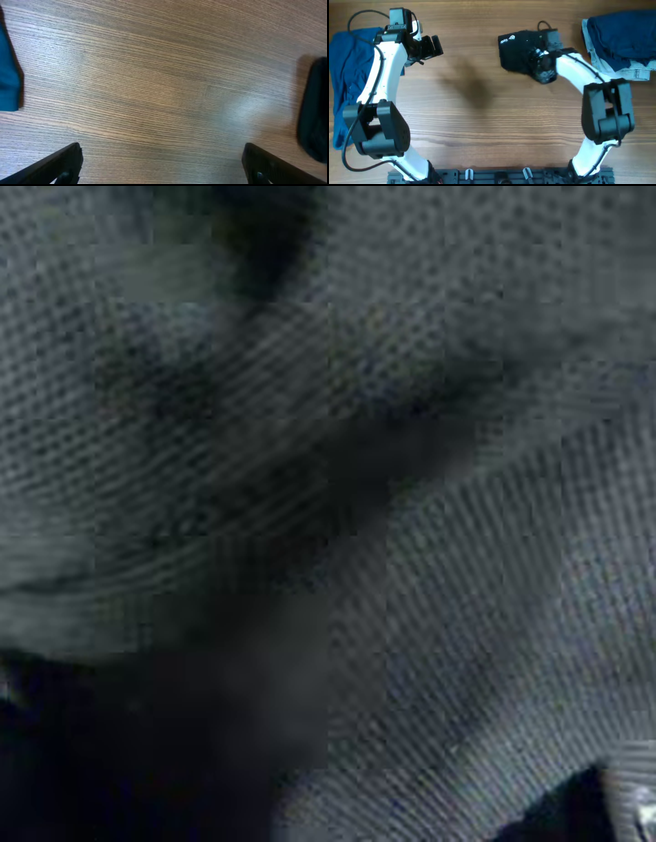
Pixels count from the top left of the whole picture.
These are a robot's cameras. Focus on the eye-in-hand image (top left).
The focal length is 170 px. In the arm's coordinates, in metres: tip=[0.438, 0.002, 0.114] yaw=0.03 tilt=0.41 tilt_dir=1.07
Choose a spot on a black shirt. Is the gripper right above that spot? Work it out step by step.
Black shirt: at (313, 112)
Where the gripper would land: (142, 108)
Error right in the image ≈ 0.285 m
Error up in the image ≈ -0.017 m
Image right, in the arm's axes = (cos(yaw), sin(yaw)) = (cos(0.03), sin(0.03)) = (1.000, 0.030)
Image up, in the arm's axes = (-sin(yaw), cos(yaw)) = (-0.030, 1.000)
Move = error right × image right + error up × image up = 0.285 × (1.000, 0.030) + (-0.017) × (-0.030, 1.000) = (0.286, -0.008) m
Goal = tip + move = (0.438, 0.002) + (0.286, -0.008) = (0.724, -0.006) m
Length of the move = √(0.286² + (-0.008)²) = 0.286 m
Lined up (within 0.02 m)? 0.286 ≥ 0.02, so no
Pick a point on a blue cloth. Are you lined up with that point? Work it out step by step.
Blue cloth: at (7, 76)
Where the gripper would land: (142, 108)
Error right in the image ≈ -0.143 m
Error up in the image ≈ 0.040 m
Image right, in the arm's axes = (cos(yaw), sin(yaw)) = (cos(0.03), sin(0.03)) = (1.000, 0.030)
Image up, in the arm's axes = (-sin(yaw), cos(yaw)) = (-0.030, 1.000)
Move = error right × image right + error up × image up = -0.143 × (1.000, 0.030) + 0.040 × (-0.030, 1.000) = (-0.144, 0.036) m
Goal = tip + move = (0.438, 0.002) + (-0.144, 0.036) = (0.294, 0.038) m
Length of the move = √((-0.144)² + 0.036²) = 0.148 m
Lined up (within 0.02 m)? 0.148 ≥ 0.02, so no
